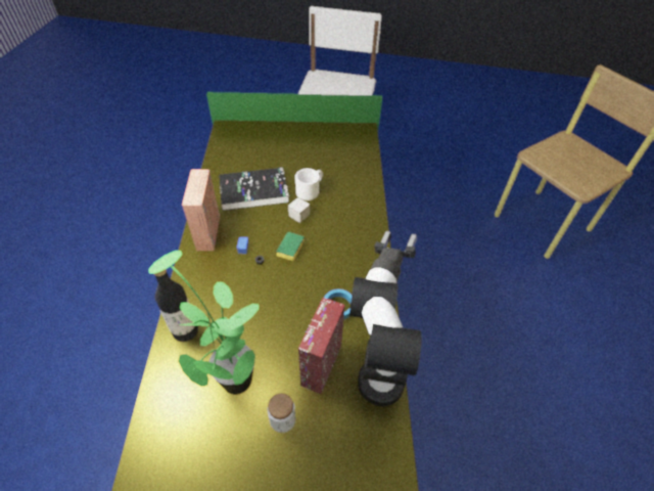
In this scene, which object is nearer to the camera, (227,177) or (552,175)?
(227,177)

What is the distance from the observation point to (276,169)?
69.59 inches

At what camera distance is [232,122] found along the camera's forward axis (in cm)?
200.8

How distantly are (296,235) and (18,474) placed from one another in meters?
1.48

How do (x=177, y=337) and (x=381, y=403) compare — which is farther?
(x=177, y=337)

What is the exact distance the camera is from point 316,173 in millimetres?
1686

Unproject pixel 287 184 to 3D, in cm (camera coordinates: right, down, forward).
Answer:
(-15.0, -23.2, 175.4)

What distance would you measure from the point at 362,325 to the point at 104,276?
1.69 metres

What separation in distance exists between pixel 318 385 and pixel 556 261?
1929 mm

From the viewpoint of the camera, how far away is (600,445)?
1932mm

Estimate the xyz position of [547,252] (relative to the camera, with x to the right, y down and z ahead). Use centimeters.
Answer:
(123.1, 3.7, 256.8)

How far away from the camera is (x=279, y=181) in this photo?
1.72 meters

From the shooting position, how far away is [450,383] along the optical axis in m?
2.10

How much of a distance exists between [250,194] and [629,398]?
1.90 metres

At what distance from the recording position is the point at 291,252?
1.51 meters

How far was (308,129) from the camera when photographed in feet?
6.51

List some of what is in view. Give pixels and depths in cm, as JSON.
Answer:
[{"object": "book", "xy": [252, 188], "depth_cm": 169.4}, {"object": "block", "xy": [298, 210], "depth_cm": 159.4}, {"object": "bottle", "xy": [171, 309], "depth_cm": 118.5}, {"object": "box", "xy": [321, 345], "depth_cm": 108.0}]

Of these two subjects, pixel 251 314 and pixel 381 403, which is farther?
pixel 381 403
